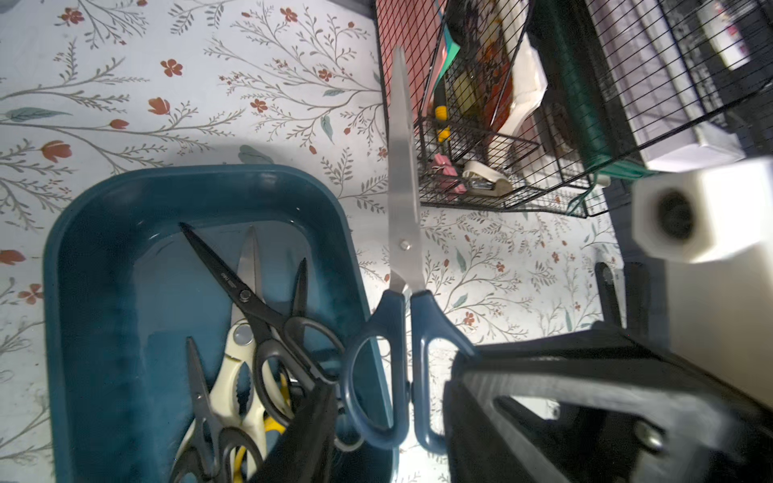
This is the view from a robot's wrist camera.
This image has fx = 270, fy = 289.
Estimate how far the dark blue scissors at pixel (430, 324) sits to the left or right of the gripper tips. Tell me briefly. Answer: 1.9 cm to the right or so.
depth of the dark blue scissors at pixel (430, 324)
Tell me briefly. Answer: Depth: 11.6 cm.
